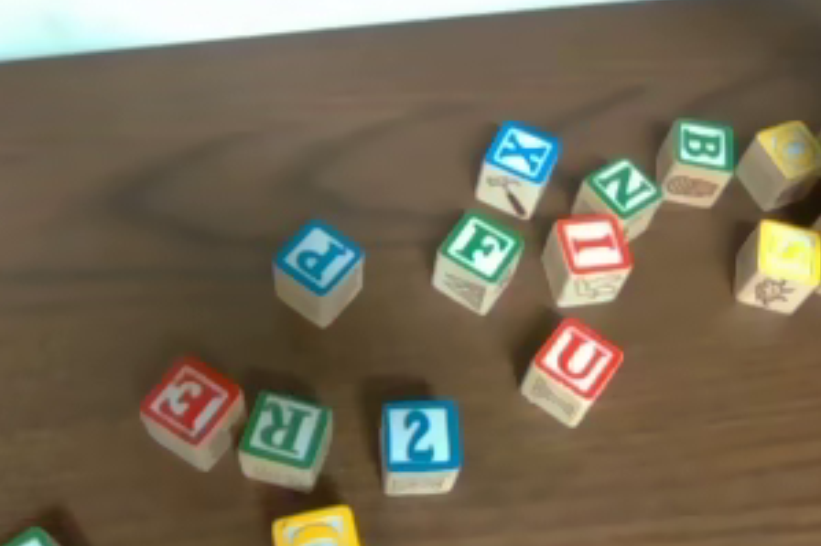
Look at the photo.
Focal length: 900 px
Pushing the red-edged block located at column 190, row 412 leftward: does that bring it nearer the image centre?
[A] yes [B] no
B
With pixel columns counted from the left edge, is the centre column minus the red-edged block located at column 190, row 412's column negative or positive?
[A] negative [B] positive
B
